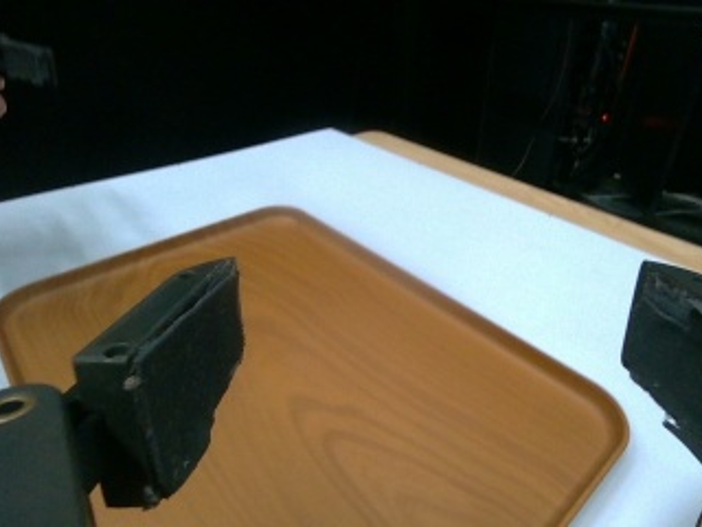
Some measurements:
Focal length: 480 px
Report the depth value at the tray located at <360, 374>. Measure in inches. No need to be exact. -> 12 inches.
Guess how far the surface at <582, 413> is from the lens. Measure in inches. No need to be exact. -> 11 inches.
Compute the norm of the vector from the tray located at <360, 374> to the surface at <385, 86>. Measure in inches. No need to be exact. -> 57 inches.
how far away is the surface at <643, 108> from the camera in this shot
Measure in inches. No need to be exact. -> 78 inches.
